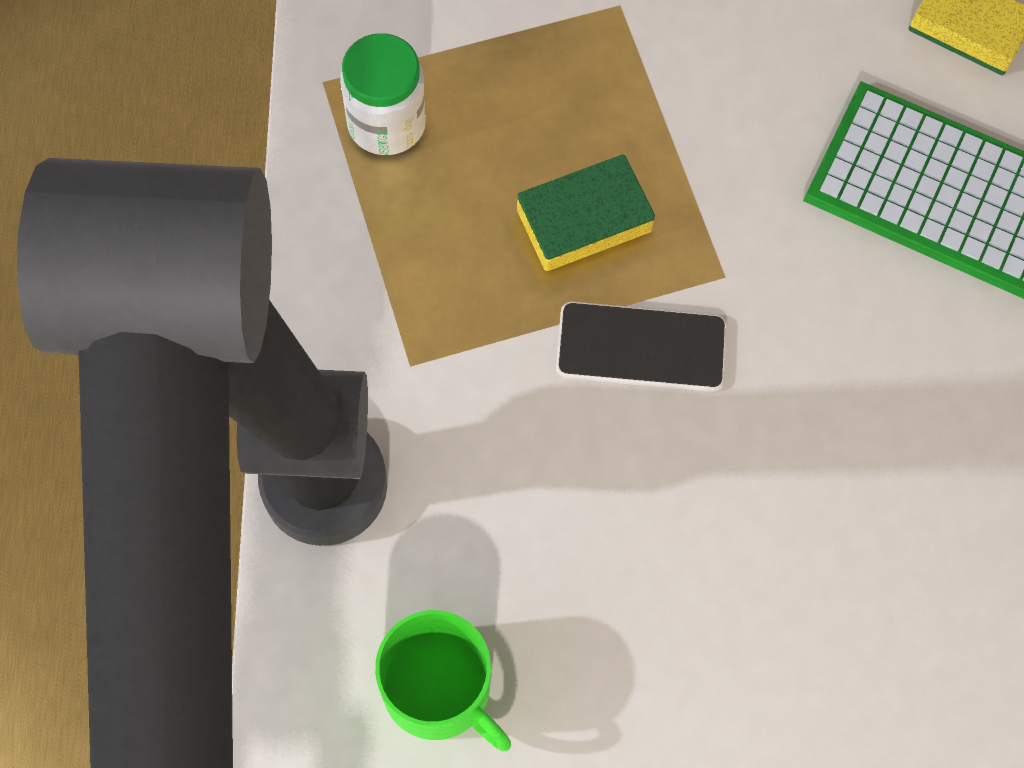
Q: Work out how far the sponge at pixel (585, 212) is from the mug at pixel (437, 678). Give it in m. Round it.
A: 0.4 m
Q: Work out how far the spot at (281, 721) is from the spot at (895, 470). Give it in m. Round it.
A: 0.5 m
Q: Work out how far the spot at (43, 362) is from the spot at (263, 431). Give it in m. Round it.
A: 1.3 m
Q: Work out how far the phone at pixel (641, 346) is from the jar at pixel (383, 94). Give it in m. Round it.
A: 0.3 m
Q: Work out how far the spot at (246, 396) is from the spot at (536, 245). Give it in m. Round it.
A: 0.6 m
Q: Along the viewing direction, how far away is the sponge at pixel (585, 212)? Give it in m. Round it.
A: 1.4 m
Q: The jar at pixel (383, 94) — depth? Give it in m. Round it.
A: 1.3 m
